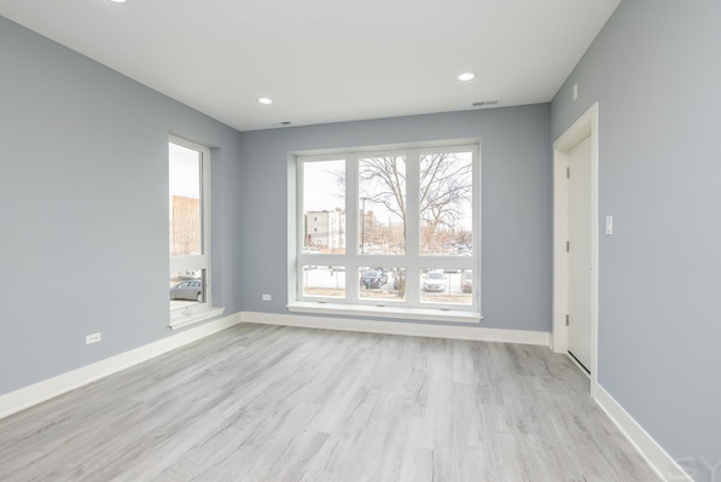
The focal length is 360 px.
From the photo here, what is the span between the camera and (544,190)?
13.2 ft

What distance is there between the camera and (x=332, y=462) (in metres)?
1.89

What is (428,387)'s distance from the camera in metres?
2.88

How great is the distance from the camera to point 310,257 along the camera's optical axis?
505 centimetres

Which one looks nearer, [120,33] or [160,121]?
[120,33]

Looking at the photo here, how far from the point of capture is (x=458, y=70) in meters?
3.19

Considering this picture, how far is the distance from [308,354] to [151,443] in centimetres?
175

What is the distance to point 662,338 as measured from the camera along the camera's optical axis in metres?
1.82

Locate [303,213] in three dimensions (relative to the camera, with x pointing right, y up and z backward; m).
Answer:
(-0.82, 0.40, -5.11)

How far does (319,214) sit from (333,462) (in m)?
3.53

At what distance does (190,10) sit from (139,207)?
1.90 metres

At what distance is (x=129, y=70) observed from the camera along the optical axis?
3.17 meters

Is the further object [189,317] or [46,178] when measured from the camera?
[189,317]

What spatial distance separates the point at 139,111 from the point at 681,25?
401 cm

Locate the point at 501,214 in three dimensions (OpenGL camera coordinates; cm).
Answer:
(164, 31, -416)

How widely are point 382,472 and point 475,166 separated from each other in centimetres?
363

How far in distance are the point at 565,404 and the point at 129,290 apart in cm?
379

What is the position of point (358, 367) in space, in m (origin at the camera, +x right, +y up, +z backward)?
(-0.02, -1.18, -3.30)

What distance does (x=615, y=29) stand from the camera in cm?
233

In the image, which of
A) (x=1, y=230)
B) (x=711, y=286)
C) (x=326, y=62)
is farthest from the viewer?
(x=326, y=62)

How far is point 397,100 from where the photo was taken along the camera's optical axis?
3.91 m

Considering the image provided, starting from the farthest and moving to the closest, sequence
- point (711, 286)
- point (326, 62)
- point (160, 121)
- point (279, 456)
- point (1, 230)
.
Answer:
1. point (160, 121)
2. point (326, 62)
3. point (1, 230)
4. point (279, 456)
5. point (711, 286)

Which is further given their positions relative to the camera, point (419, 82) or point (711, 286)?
point (419, 82)
